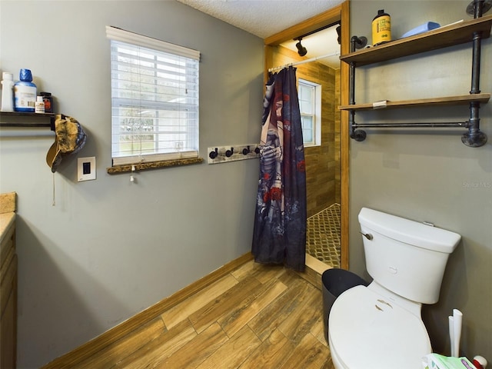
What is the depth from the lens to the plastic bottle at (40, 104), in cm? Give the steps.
Edges: (39, 95), (39, 113)
True span across the line of sight ≈ 8.0 cm
Span in the image = 113 - 95 = 18 px
Focal length ≈ 220 px
Distance = focal length * true span / span in the image = 220 * 8.0 / 18 = 97.8 cm
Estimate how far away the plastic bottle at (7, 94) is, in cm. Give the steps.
Edges: (7, 72), (7, 112)
True span across the line of sight ≈ 17.2 cm
Span in the image = 112 - 72 = 40 px
Distance = focal length * true span / span in the image = 220 * 17.2 / 40 = 94.6 cm
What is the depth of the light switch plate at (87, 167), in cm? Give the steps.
Edges: (86, 157), (86, 180)
True span across the line of sight ≈ 13.2 cm
Span in the image = 180 - 157 = 23 px
Distance = focal length * true span / span in the image = 220 * 13.2 / 23 = 126.3 cm
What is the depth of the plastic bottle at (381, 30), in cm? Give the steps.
Edges: (381, 9), (381, 43)
True span across the line of sight ≈ 18.8 cm
Span in the image = 43 - 9 = 34 px
Distance = focal length * true span / span in the image = 220 * 18.8 / 34 = 121.6 cm
